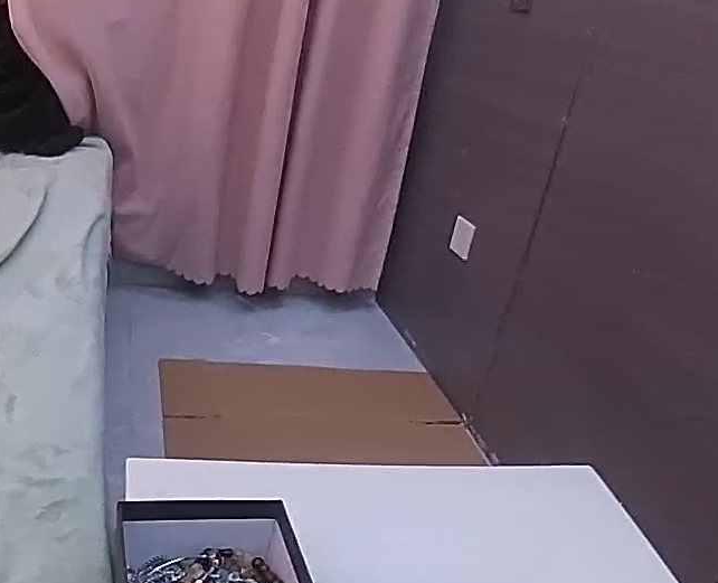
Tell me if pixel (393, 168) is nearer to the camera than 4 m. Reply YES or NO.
YES
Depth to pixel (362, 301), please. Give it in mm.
approximately 2181 mm
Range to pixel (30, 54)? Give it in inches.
approximately 57.1 in
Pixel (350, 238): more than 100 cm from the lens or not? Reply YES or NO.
YES
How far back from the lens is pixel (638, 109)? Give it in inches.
approximately 44.8 in
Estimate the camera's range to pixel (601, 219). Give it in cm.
approximately 121.9 cm
